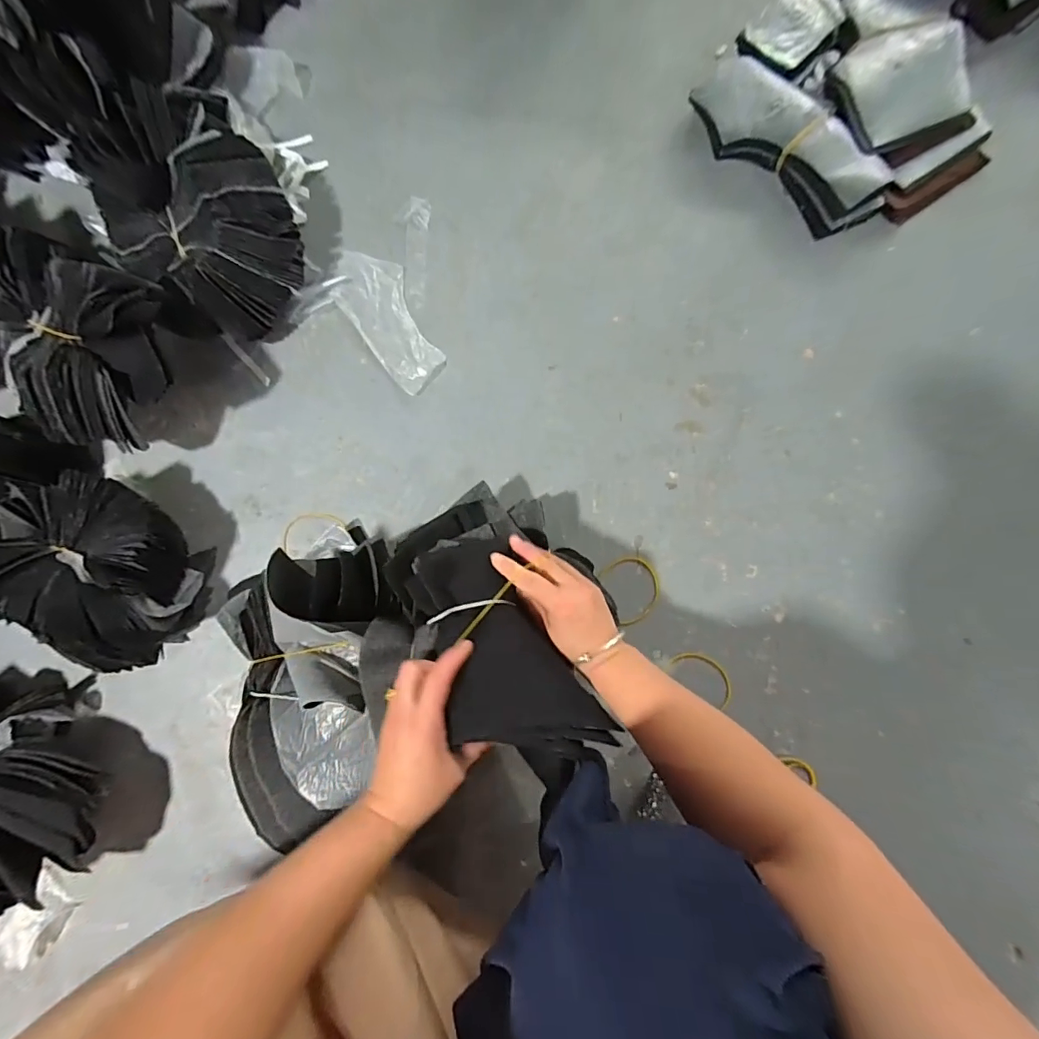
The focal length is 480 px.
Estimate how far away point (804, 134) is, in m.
0.580
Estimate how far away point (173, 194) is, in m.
0.513
